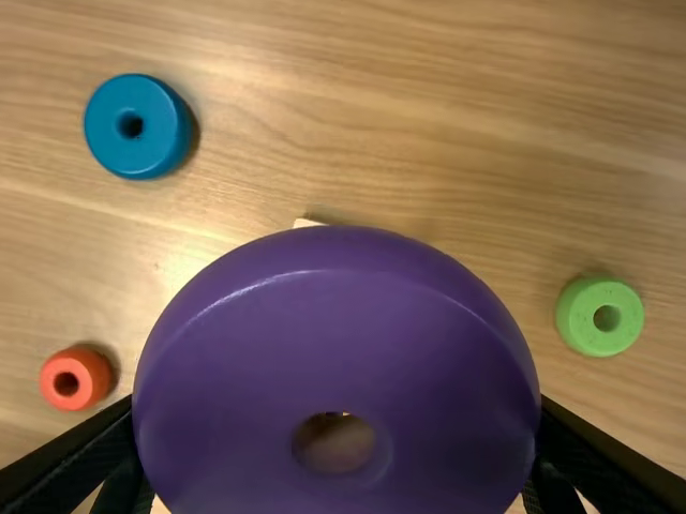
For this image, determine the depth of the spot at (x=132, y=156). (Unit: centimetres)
Its depth is about 26 cm.
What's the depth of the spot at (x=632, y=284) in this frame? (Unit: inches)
I'd estimate 11 in.
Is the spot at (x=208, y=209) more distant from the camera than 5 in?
yes
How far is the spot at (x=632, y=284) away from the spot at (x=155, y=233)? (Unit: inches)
It comes to 13 in.
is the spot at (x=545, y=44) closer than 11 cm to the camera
no
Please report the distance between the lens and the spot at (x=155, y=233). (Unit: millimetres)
Approximately 286 mm.
